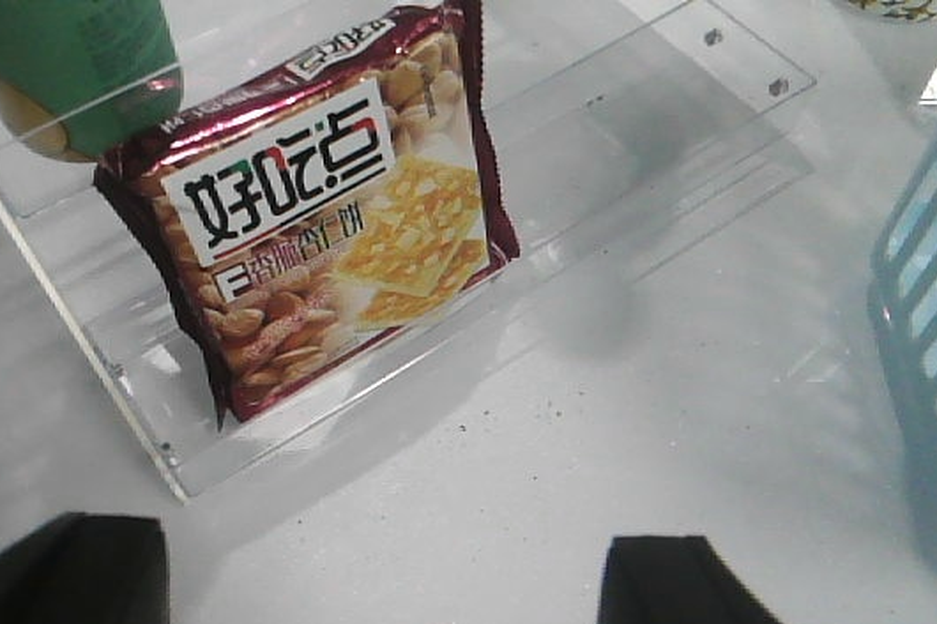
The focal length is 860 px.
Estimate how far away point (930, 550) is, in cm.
33.0
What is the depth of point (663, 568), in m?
0.102
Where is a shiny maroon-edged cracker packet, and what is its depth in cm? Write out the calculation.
Pixel: (315, 211)
Opposite edges: (168, 289), (483, 124)
Size in the image = √((483 − 168)² + (289 − 124)²) = 356 px
Real size ≈ 13.3 cm
Distance from the camera = focal length × real size ÷ size in the image = 860 × 13.3 ÷ 356 = 32.1 cm
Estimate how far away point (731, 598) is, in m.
0.096
